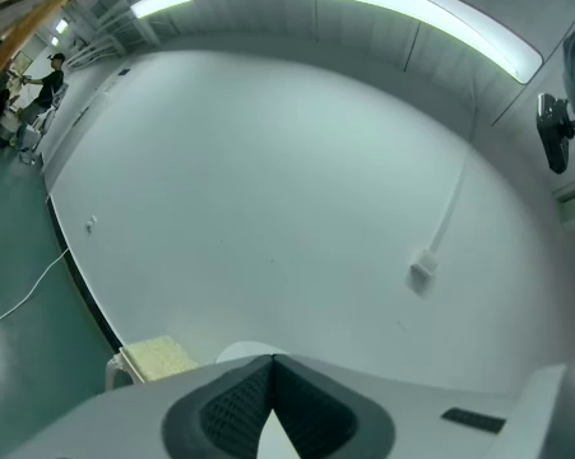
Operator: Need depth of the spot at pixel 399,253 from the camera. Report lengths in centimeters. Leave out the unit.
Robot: 74.2
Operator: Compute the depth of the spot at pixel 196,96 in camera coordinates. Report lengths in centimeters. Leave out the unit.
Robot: 117.7
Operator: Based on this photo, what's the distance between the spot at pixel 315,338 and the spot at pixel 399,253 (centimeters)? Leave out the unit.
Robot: 48.8
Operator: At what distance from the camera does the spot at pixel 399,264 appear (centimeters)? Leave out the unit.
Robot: 72.8
